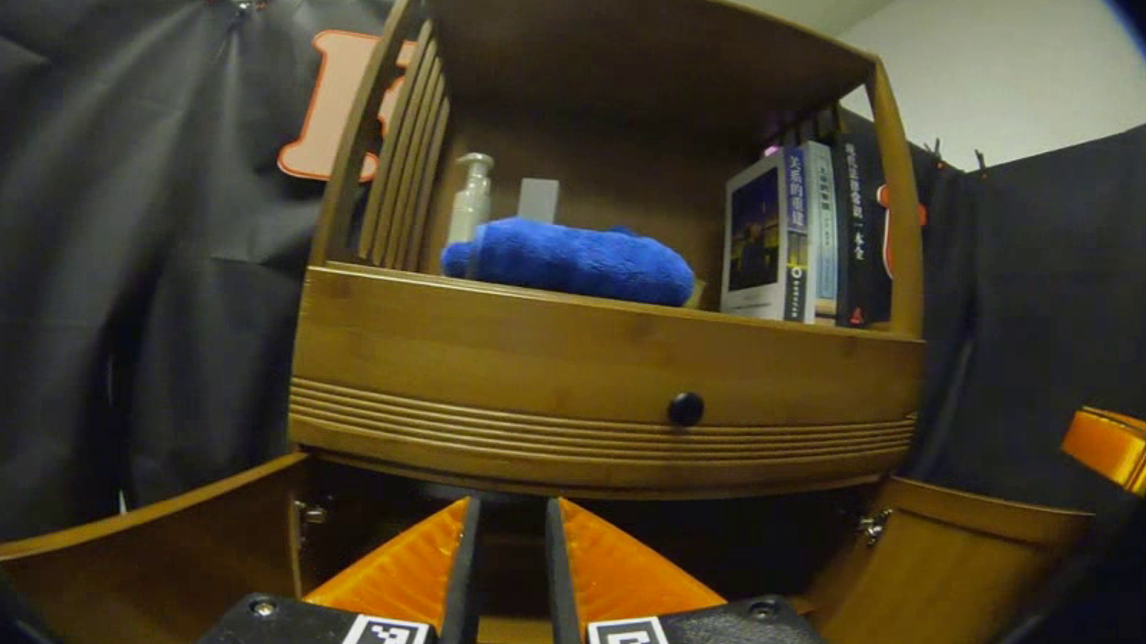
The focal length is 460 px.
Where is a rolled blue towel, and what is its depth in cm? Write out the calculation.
Location: (573, 261)
Opposite edges: (454, 242), (692, 273)
Span in pixels = √((692 − 454)² + (273 − 242)²) = 240 px
Physical span ≈ 17.8 cm
Distance from the camera = focal length × physical span / span in pixels = 460 × 17.8 / 240 = 34.1 cm
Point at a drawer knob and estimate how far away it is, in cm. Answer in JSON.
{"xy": [686, 409], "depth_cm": 27.0}
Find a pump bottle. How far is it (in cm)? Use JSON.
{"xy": [469, 197], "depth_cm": 52.3}
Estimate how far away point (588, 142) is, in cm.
68.5
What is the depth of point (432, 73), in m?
0.56
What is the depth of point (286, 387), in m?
0.63
